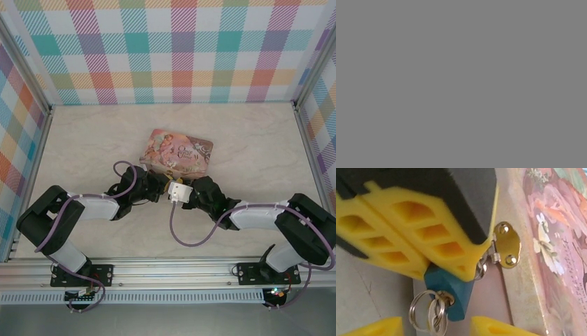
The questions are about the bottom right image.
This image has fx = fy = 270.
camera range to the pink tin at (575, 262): 16.5 centimeters
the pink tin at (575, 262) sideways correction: Right by 8.5 centimeters
